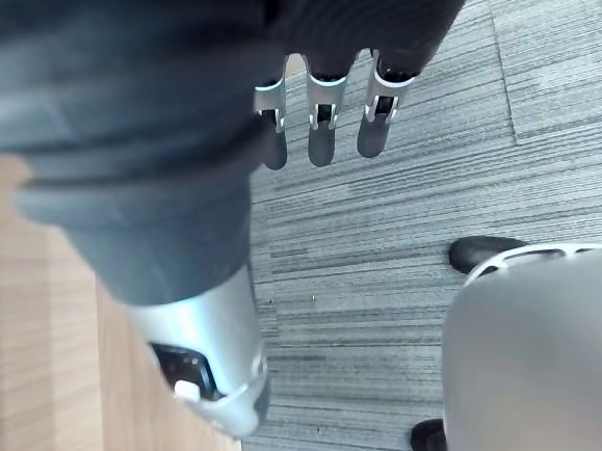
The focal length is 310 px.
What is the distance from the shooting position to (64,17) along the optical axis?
3.0 centimetres

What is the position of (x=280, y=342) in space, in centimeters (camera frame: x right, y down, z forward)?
(-4.5, 24.8, 66.1)

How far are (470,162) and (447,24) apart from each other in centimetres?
55.2

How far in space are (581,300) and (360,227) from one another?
0.464 meters

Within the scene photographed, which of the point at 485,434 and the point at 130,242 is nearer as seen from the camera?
the point at 130,242

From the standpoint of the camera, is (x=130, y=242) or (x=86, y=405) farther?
(x=86, y=405)

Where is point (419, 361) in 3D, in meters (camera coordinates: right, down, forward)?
(0.206, 0.238, 0.560)

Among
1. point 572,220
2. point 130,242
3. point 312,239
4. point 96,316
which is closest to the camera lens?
point 130,242

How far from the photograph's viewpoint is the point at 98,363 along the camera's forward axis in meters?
0.752

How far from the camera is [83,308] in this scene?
74.2 cm

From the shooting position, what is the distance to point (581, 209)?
0.496 metres

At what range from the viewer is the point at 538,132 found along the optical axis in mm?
524

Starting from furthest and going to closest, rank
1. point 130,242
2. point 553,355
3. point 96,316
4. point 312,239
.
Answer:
point 96,316 > point 312,239 > point 553,355 > point 130,242

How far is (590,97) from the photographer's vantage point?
502mm

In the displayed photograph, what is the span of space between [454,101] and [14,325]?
37.22 inches

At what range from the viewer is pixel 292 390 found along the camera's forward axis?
25.27 inches

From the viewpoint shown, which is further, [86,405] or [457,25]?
[86,405]

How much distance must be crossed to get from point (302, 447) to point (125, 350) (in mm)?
457

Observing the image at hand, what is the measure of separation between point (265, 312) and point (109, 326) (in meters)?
0.405

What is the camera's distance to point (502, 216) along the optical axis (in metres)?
0.533

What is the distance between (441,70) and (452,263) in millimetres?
342

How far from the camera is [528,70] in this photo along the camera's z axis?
1.754ft

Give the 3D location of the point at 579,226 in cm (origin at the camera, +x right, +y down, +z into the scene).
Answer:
(41.7, 0.1, 49.5)
